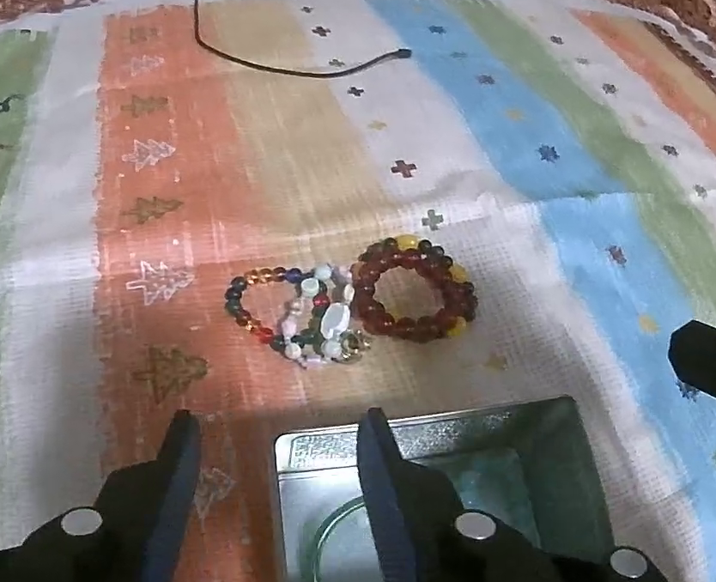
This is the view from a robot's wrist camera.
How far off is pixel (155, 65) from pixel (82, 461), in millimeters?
Approximately 384 millimeters.
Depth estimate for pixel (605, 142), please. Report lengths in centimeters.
47.4 centimeters or so.
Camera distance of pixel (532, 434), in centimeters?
That's 25.2 centimeters.
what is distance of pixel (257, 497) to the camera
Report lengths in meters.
0.243 meters, roughly.
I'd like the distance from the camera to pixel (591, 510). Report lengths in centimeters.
20.8 centimeters, roughly.
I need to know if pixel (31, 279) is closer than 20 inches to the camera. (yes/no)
yes
